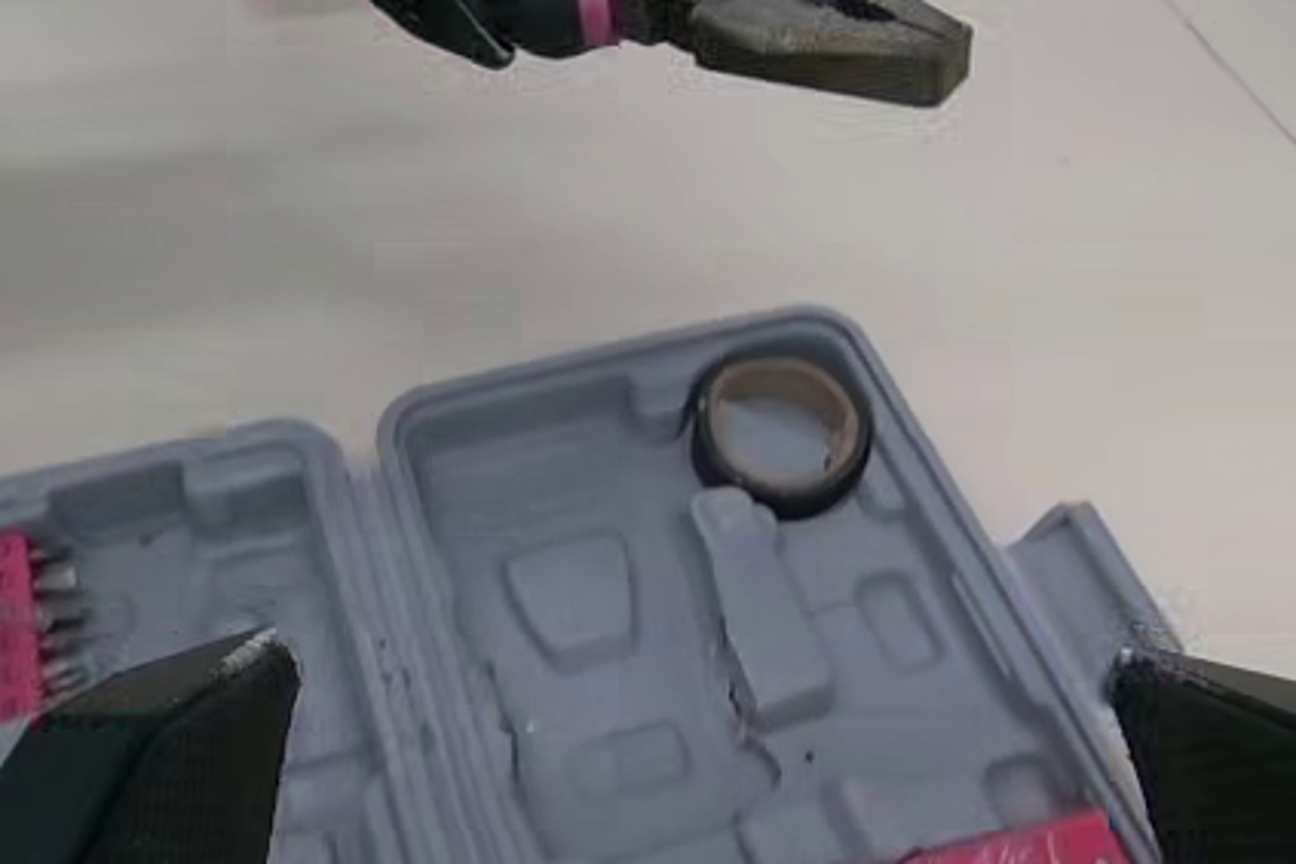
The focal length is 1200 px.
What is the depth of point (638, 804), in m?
0.240
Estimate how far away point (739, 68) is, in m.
0.185
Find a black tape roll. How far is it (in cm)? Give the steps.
Pixel: (746, 378)
Endpoints: (693, 438), (871, 438)
Apparent size = 871 - 693 = 178 px
Real size ≈ 4.2 cm
Distance = focal length * real size / apparent size = 1200 * 4.2 / 178 = 28.3 cm
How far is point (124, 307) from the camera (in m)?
0.315
